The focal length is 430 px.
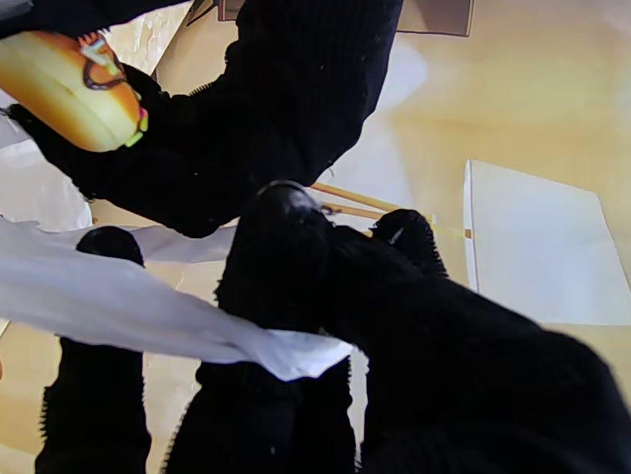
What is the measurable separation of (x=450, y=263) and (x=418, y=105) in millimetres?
223

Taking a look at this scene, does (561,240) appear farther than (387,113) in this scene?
No

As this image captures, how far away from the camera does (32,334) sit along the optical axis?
405 mm

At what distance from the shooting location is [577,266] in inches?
17.73

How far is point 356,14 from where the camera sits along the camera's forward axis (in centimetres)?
10.8

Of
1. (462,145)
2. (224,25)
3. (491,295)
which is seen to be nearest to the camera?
(491,295)

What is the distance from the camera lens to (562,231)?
471mm

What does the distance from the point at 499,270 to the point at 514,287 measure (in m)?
0.023

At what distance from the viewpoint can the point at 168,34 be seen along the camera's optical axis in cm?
59.7

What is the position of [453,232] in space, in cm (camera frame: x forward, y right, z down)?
(47.1, 15.1, -0.5)

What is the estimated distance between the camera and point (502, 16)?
0.633 meters

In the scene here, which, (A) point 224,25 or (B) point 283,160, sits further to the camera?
(A) point 224,25

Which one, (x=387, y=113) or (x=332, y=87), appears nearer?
(x=332, y=87)

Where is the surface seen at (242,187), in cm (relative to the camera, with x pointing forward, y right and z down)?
(12.6, -2.1, -1.5)

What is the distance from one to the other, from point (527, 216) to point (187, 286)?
0.378 meters

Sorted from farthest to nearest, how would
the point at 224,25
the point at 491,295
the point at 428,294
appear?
the point at 224,25
the point at 491,295
the point at 428,294

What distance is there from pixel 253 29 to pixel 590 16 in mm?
743

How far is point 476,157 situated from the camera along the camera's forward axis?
519 mm

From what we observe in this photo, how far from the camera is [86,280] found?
9.3 cm

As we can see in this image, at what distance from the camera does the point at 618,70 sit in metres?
0.594

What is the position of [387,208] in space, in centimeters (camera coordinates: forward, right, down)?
(48.2, 8.1, -3.2)

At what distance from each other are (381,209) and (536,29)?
0.391m

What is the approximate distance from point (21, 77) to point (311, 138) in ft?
0.228
